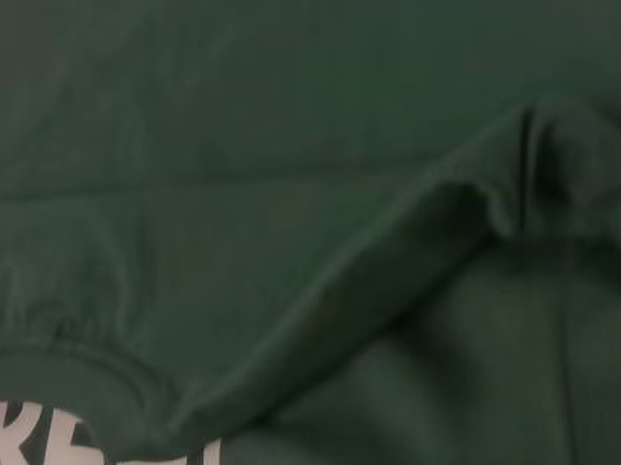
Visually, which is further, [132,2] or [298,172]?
[132,2]

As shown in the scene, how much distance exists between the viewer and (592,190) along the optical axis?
25.1 cm

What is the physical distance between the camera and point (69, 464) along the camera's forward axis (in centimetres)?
35.3

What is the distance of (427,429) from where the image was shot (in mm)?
260

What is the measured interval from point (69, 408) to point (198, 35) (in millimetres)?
156

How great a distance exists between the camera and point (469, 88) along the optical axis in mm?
289

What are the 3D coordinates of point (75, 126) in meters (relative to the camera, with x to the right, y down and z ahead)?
(-0.103, -0.046, 0.413)

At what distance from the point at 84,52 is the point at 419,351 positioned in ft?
0.78

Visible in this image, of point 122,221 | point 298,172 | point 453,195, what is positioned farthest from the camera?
point 122,221

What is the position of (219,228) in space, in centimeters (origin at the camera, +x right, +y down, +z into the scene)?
(-3.3, -0.1, 33.8)

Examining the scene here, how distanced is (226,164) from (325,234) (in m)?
0.06

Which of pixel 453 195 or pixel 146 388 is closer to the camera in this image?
pixel 453 195

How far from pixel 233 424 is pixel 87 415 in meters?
0.08

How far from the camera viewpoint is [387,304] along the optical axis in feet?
0.85

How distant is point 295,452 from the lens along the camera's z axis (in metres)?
0.28

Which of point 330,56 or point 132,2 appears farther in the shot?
point 132,2

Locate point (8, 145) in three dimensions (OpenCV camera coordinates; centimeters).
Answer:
(-14.1, -4.1, 44.0)

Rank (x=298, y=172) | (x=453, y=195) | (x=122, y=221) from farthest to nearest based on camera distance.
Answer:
(x=122, y=221) > (x=298, y=172) > (x=453, y=195)

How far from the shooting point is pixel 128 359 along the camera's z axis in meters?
0.35

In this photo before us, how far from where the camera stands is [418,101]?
0.30m

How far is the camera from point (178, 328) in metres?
0.34

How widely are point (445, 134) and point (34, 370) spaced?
0.643 ft

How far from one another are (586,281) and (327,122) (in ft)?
0.38
